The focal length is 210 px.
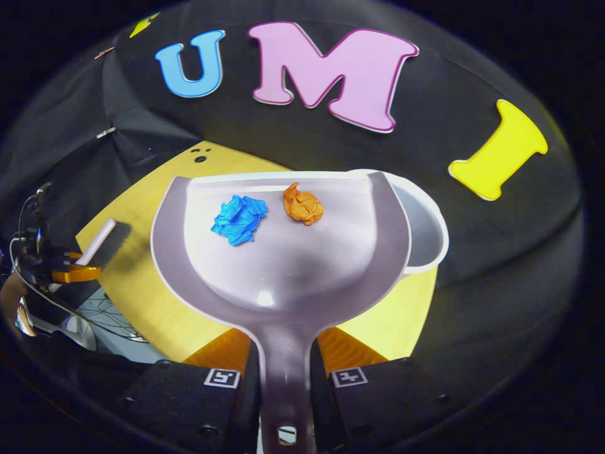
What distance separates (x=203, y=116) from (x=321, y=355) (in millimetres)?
855

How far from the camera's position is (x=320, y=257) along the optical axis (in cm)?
15.8

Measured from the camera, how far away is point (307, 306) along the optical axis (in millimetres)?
138

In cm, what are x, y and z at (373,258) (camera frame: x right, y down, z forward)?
(5.8, 2.9, 15.4)

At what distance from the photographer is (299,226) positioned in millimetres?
167

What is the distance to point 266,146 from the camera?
2.074ft

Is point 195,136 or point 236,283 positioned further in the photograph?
point 195,136

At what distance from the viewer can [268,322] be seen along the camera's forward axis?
119 mm

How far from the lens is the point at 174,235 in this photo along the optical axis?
14.4cm

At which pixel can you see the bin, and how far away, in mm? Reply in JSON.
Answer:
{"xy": [426, 227], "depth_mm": 287}

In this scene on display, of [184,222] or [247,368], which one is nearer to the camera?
[247,368]

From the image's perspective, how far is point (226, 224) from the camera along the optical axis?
0.158 metres

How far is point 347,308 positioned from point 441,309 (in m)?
0.631

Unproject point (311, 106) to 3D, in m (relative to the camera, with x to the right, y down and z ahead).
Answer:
(0.031, -0.337, 0.417)

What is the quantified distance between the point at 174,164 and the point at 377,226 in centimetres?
81.5

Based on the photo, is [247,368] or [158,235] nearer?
[247,368]

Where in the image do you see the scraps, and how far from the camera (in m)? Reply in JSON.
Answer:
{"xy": [239, 217], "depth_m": 0.161}

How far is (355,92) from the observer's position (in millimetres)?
331

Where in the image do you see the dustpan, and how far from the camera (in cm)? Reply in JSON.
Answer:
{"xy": [282, 252], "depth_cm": 15.7}

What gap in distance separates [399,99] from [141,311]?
778mm
